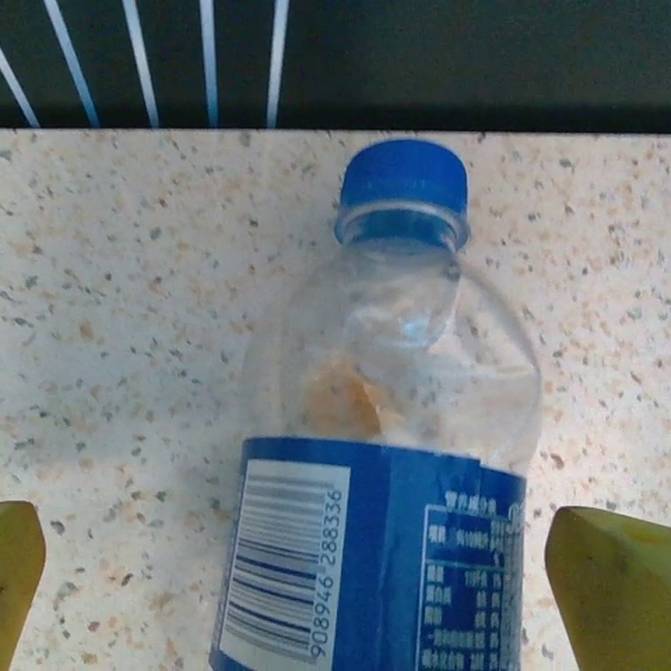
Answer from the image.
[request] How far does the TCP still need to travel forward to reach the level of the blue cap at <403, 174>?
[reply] 6.0 cm.
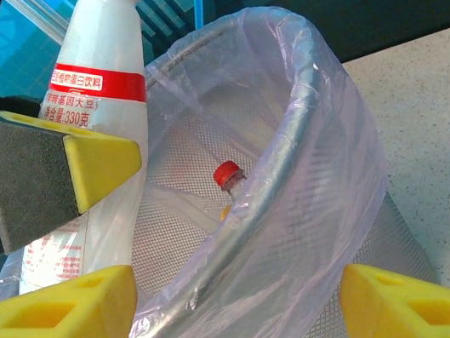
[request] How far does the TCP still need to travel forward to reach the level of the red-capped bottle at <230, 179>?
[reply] 23.9 cm.
